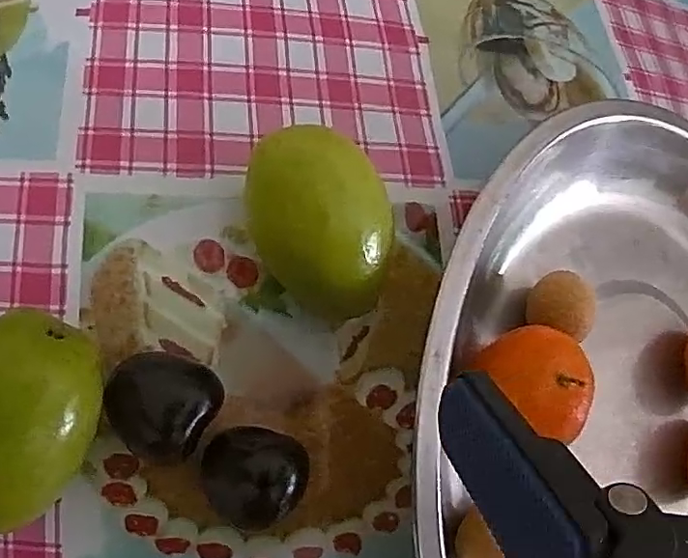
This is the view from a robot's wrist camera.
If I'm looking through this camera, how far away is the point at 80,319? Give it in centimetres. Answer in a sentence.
The distance between the camera and the point at 80,319 comes out to 15.2 cm.

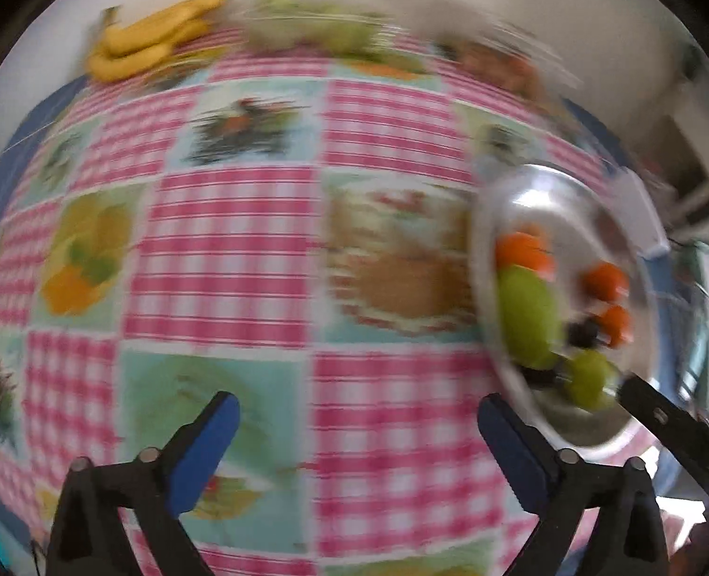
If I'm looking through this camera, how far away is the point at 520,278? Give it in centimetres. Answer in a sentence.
The distance between the camera and the point at 520,278 comes out to 13.2 cm.

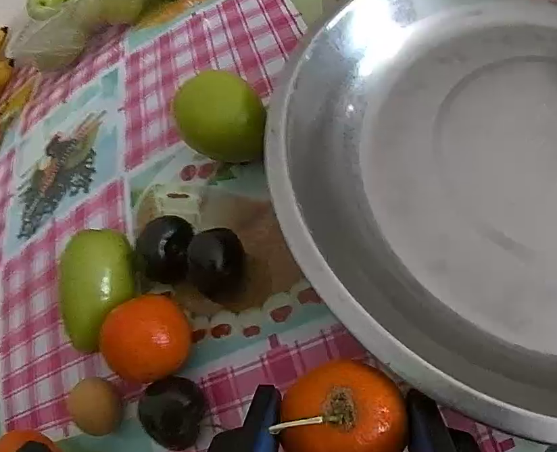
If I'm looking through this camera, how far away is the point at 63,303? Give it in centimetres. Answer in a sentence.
The distance between the camera and the point at 63,303 comes out to 16.4 cm.

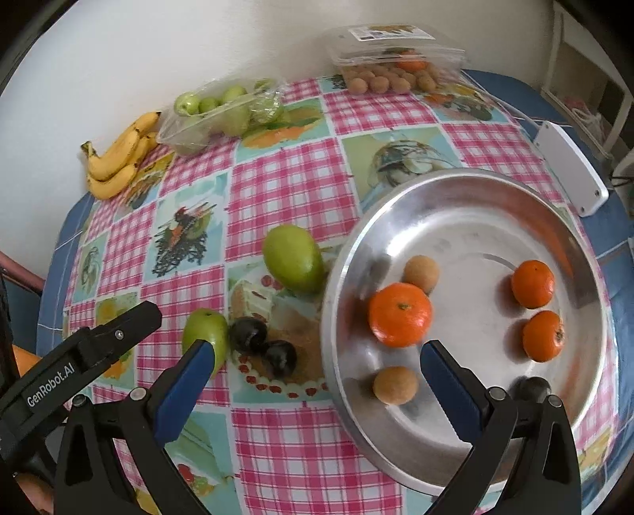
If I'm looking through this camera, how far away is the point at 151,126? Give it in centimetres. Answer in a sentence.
The distance between the camera and the point at 151,126 comes out to 31.4 cm.

